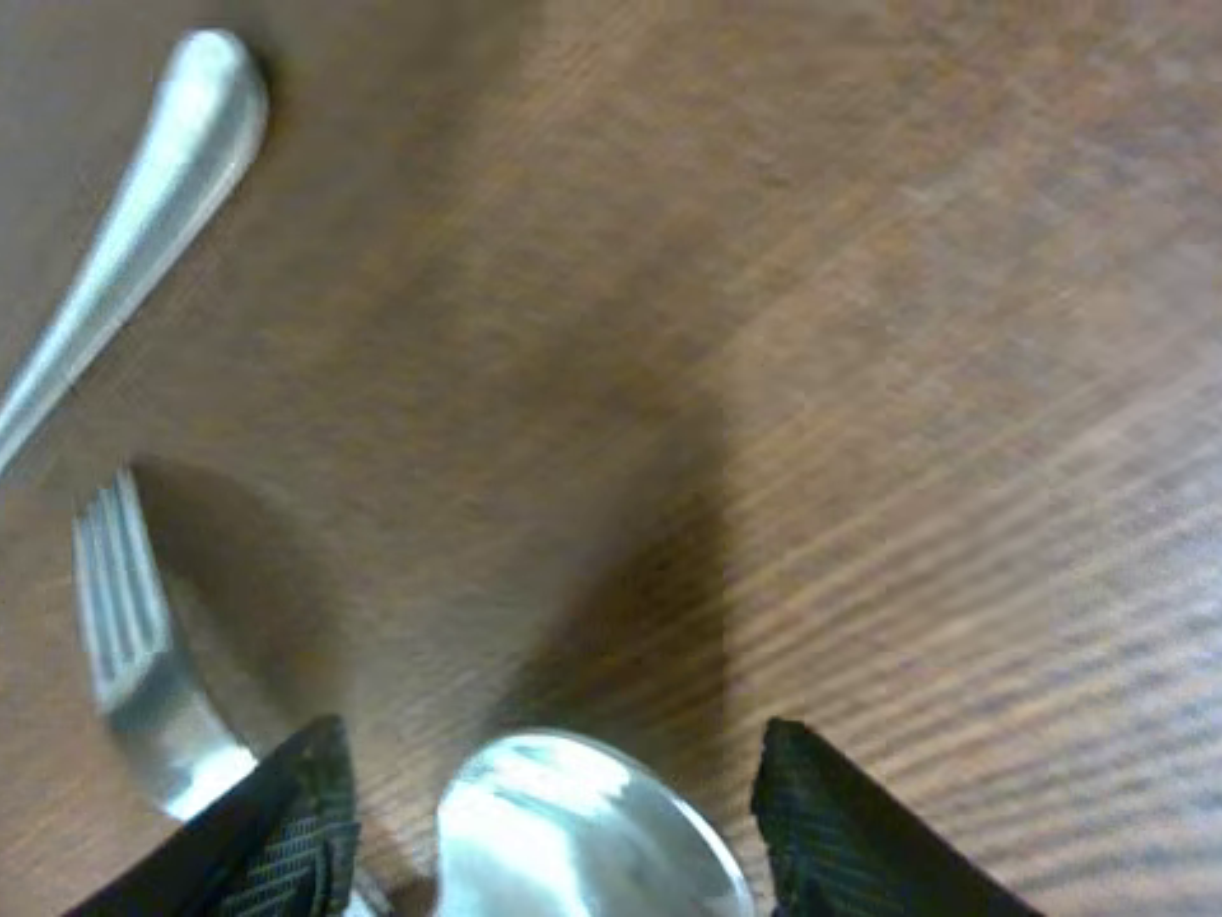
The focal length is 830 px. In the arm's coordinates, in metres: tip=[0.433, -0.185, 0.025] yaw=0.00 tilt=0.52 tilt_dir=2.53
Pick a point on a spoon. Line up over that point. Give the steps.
Spoon: pixel (586, 844)
Spot straight below the gripper: (634, 671)
Gap right in the image: about -0.005 m
Gap up in the image: about -0.026 m
Image right, in the arm's axes = (cos(yaw), sin(yaw)) = (cos(0.00), sin(0.00)) = (1.000, 0.000)
Image up, in the arm's axes = (-sin(yaw), cos(yaw)) = (0.000, 1.000)
Move = gap right * image right + gap up * image up = -0.005 * (1.000, 0.000) + (-0.026) * (0.000, 1.000) = (-0.005, -0.026) m
New position = tip + move = (0.433, -0.185) + (-0.005, -0.026) = (0.428, -0.211) m
Distance to move = sqrt((-0.005)^2 + (-0.026)^2) = 0.026 m
Already lined up (within 0.02 m)? 0.026 >= 0.02, so no
